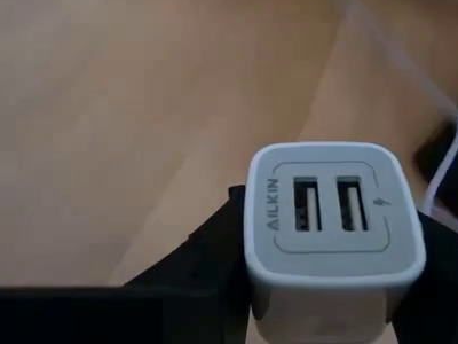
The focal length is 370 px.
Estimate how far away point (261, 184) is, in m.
0.080
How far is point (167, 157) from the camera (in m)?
0.174
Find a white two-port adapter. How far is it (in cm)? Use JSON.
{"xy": [334, 245], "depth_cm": 7.0}
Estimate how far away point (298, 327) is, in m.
0.080
